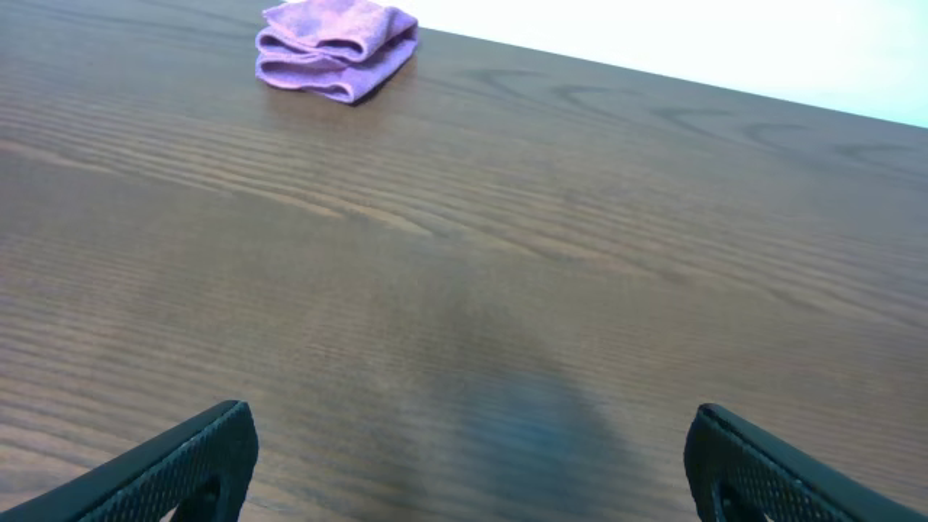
- lateral and vertical gripper move to the purple cloth at (334, 44) (metres; positive means right and up): (-0.116, +0.063)
- fingers to the purple cloth at (334, 44) forward along the gripper's pointing direction (metres): 0.375
